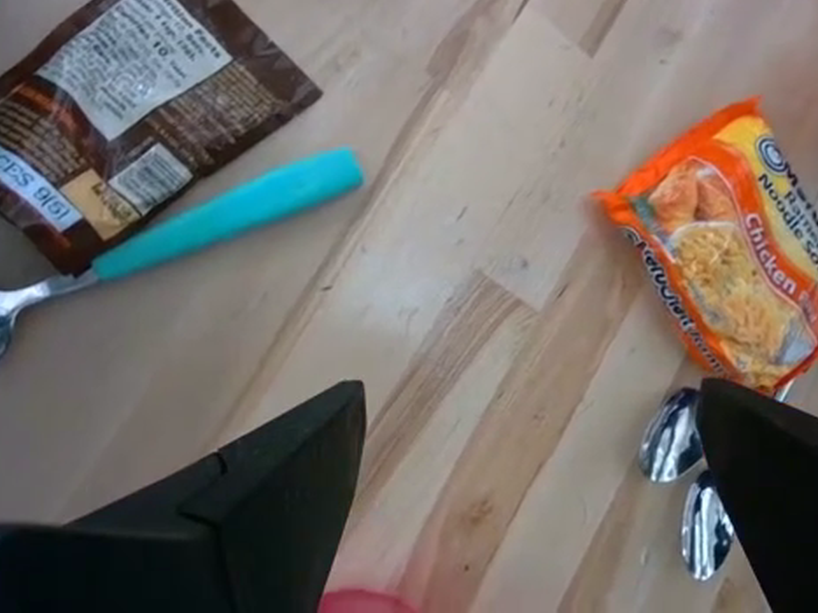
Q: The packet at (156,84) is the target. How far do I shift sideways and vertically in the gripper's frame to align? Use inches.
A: 5.4in left / 2.4in up
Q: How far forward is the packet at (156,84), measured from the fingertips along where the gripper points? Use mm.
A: 137mm
